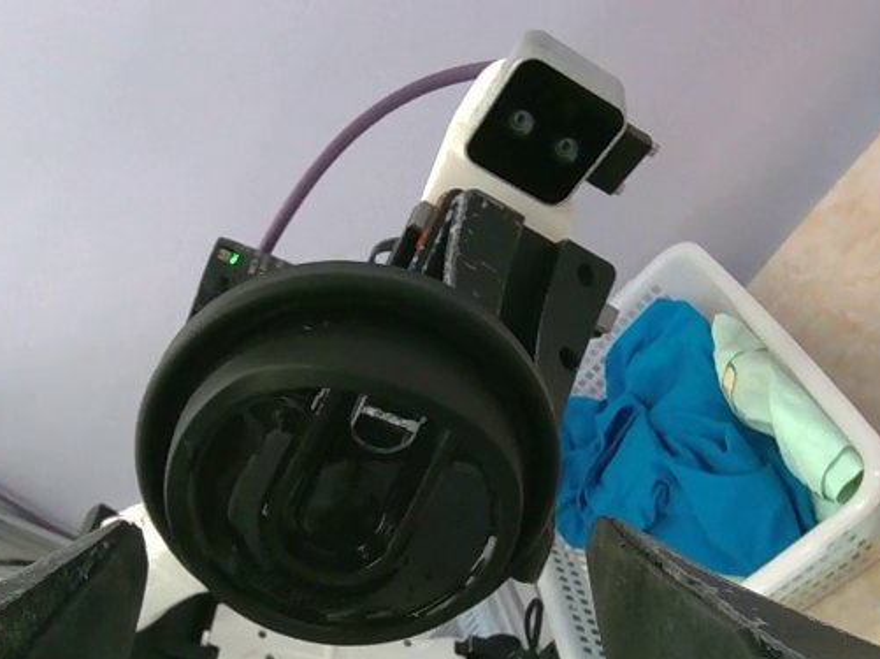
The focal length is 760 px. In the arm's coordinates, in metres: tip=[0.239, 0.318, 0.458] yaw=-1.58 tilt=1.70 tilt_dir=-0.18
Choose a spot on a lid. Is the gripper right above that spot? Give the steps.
Lid: pixel (348, 450)
Where the gripper would land: (367, 531)
Gap right in the image ≈ 0.013 m (measured parallel to the ground, though from here the point appears left of the landing spot)
Gap up in the image ≈ 0.001 m
Image right, in the arm's axes = (cos(yaw), sin(yaw)) = (cos(-1.58), sin(-1.58)) = (-0.009, -1.000)
Image up, in the arm's axes = (-sin(yaw), cos(yaw)) = (1.000, -0.009)
Move = gap right · image right + gap up · image up = 0.013 · (-0.009, -1.000) + 0.001 · (1.000, -0.009) = (0.001, -0.013) m
Goal = tip + move = (0.239, 0.318) + (0.001, -0.013) = (0.240, 0.305) m
Distance to move = √(0.001² + (-0.013)²) = 0.013 m
Lined up (within 0.02 m)? 0.013 < 0.02, so yes
